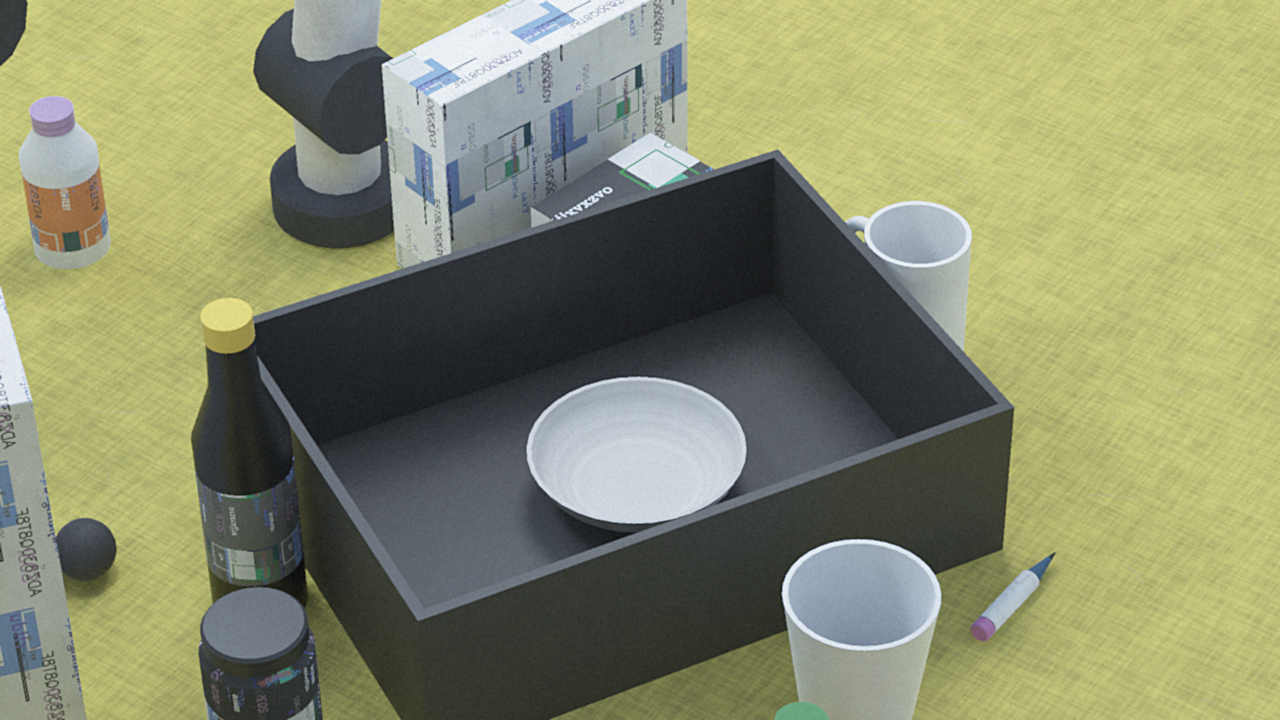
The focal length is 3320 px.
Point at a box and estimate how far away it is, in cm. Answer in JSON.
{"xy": [525, 112], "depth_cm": 225.0}
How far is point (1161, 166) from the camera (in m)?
2.416
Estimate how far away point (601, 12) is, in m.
2.270
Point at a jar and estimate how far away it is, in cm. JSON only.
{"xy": [259, 658], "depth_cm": 186.7}
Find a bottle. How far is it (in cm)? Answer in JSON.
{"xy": [63, 188], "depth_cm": 229.4}
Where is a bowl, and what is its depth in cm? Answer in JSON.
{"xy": [636, 452], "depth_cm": 217.3}
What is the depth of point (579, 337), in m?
2.243
